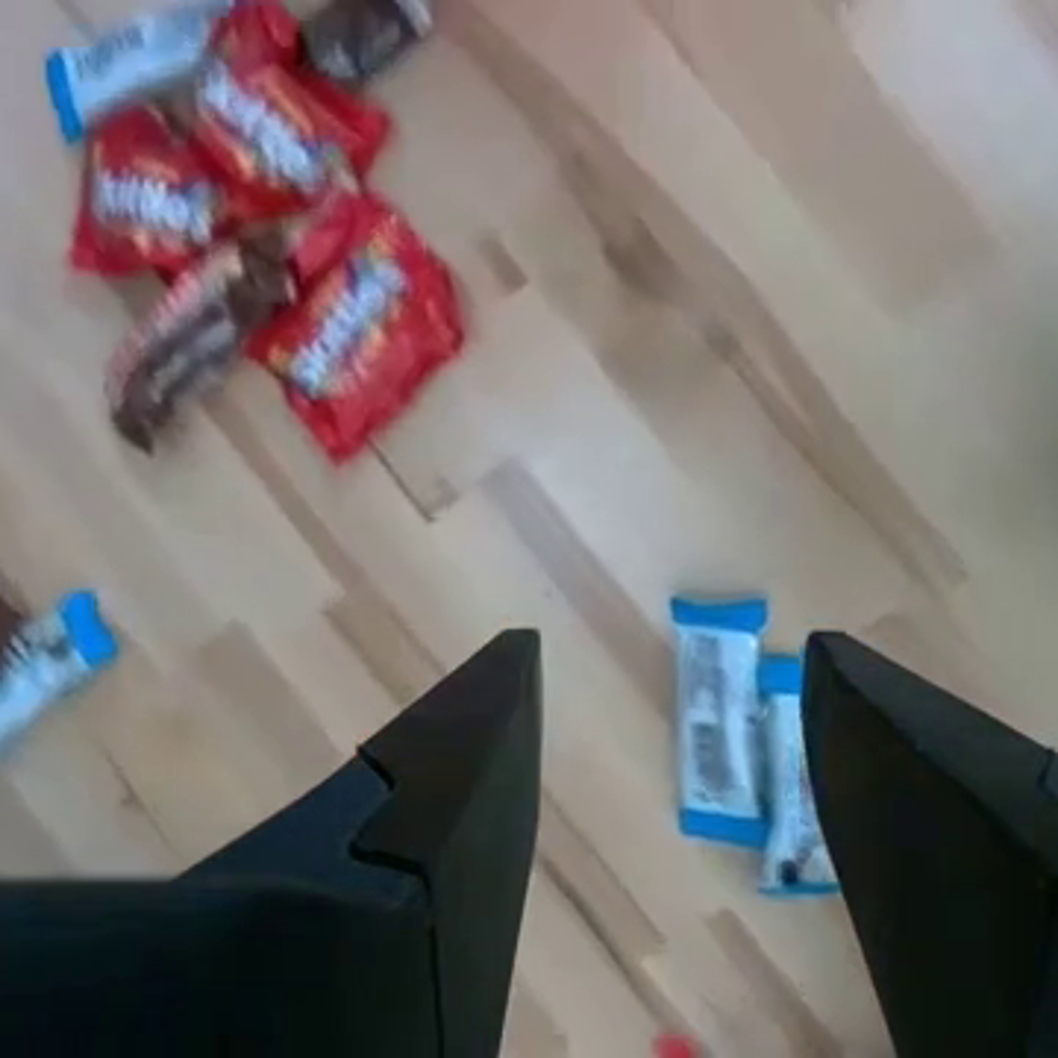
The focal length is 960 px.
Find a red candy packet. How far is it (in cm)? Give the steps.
Pixel: (354, 348)
Endpoints: (287, 384), (424, 247)
Size in pixels = √((424 − 287)² + (384 − 247)²) = 194 px
Physical size ≈ 7.2 cm
Depth = focal length × physical size / size in pixels = 960 × 7.2 / 194 = 35.6 cm
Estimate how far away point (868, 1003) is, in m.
0.357
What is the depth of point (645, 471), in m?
0.347
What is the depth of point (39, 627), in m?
0.379
